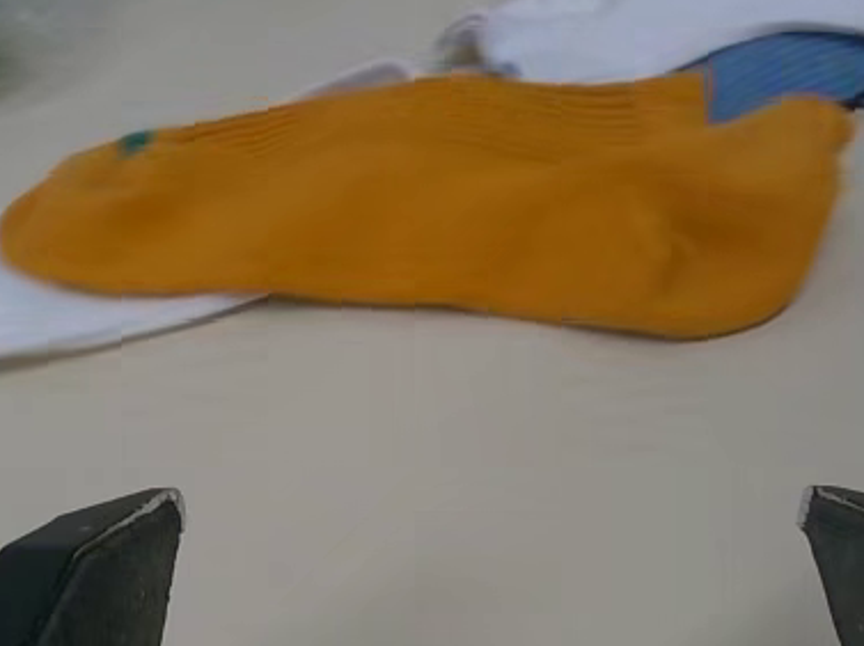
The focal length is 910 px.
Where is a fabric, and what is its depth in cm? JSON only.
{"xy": [594, 207], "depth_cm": 20.5}
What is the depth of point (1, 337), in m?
0.207
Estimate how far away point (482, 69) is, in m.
0.291
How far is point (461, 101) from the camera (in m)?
0.238
